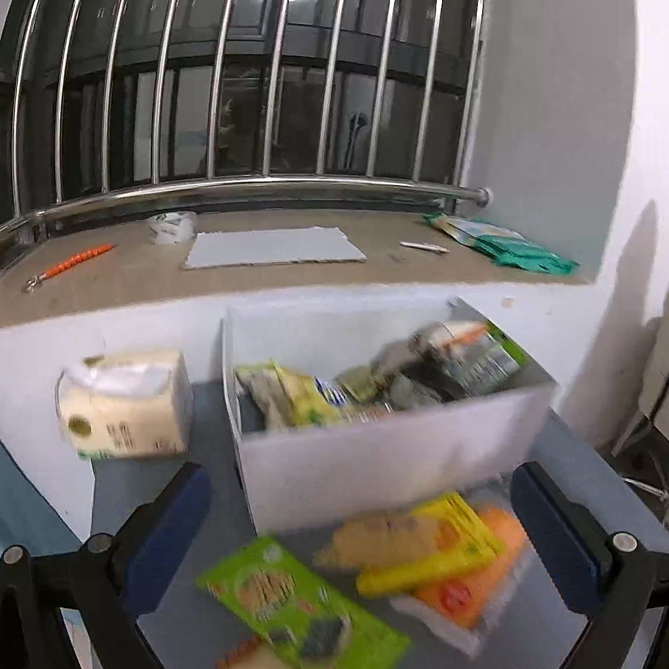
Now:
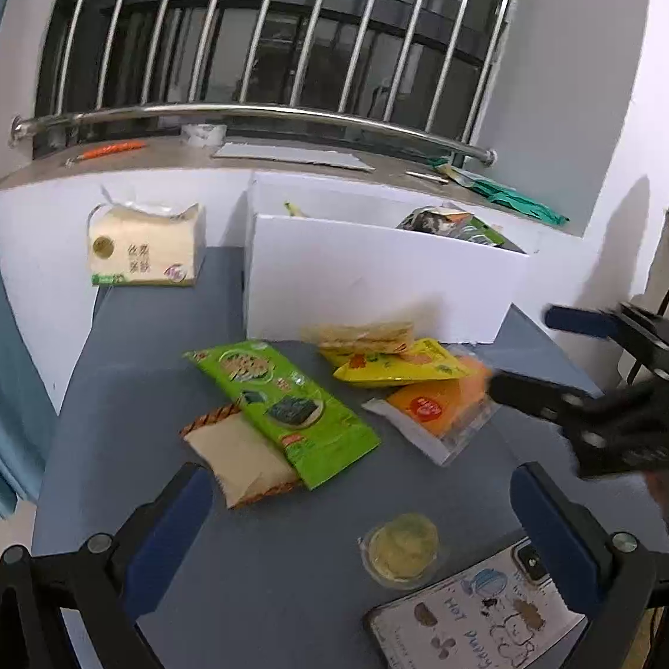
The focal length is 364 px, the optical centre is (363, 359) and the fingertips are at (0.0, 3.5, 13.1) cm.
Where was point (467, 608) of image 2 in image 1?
out of view
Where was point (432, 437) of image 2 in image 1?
[463, 630]
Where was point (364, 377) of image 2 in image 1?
[389, 582]
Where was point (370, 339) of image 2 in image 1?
[391, 537]
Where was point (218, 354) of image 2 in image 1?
[233, 579]
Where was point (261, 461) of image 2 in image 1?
out of view
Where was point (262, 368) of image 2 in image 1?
[282, 588]
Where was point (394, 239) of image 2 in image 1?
[408, 434]
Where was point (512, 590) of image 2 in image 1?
out of view
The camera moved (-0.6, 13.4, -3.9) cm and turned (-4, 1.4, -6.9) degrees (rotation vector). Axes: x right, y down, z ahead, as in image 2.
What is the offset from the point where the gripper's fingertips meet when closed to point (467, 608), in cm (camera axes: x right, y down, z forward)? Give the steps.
In image 1: out of view, so can't triangulate
Depth ≈ 15.8 cm
Right of the camera ≈ 5.6 cm
Down from the camera ≈ 13.5 cm
Offset = (right, down, depth) - fingertips = (5.6, 13.5, 15.8) - (0.0, 3.5, 13.1) = (5.6, 10.0, 2.7) cm
Would the fingertips close on that exact spot? no
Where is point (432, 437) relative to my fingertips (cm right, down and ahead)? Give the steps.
In image 1: (463, 630)
Lens distortion: too large to triangulate
Depth ≈ 25.9 cm
Right of the camera ≈ 5.0 cm
Down from the camera ≈ 5.7 cm
Offset = (right, down, depth) - fingertips = (5.0, 5.7, 25.9) - (0.0, 3.5, 13.1) = (5.0, 2.2, 12.8) cm
Would the fingertips close on that exact spot? no
